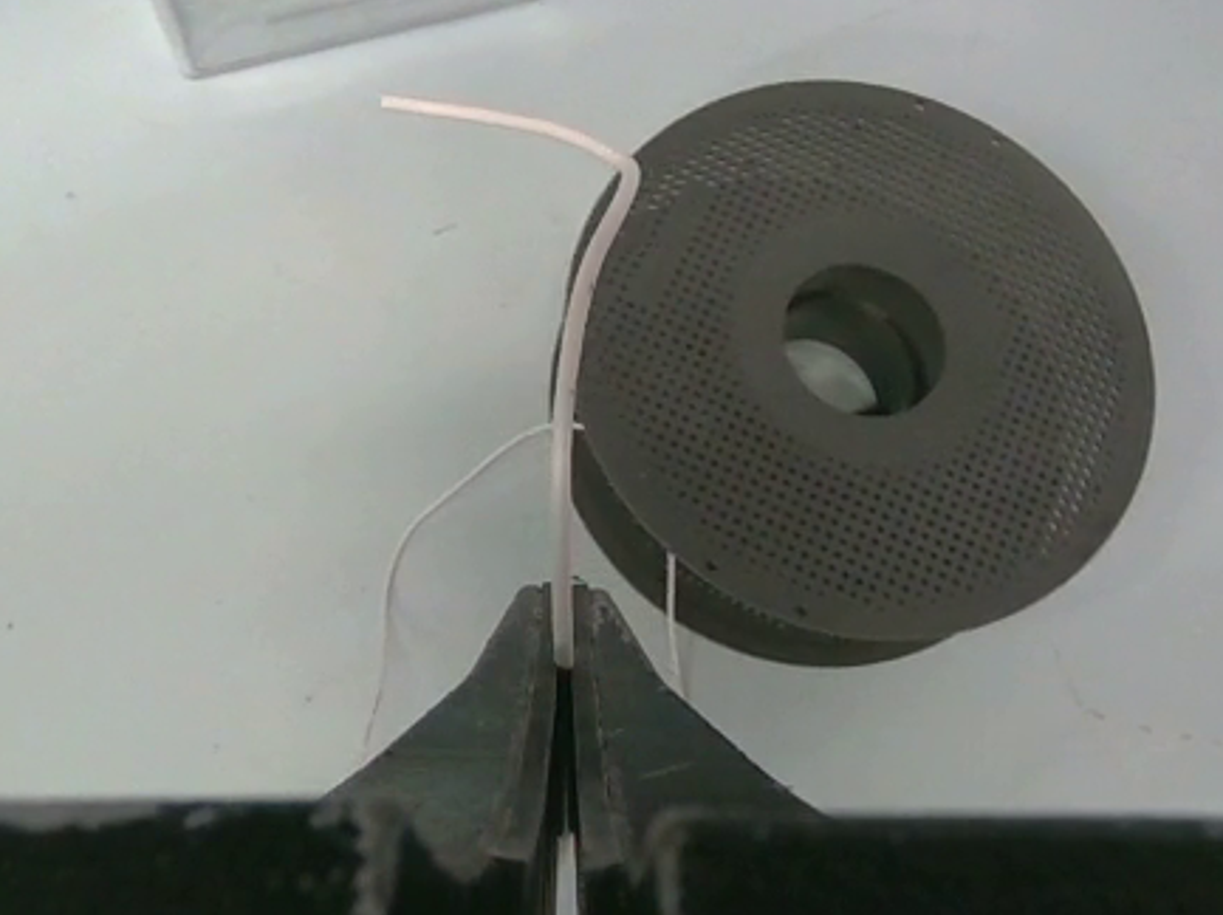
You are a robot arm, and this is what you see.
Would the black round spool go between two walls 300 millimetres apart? Yes.
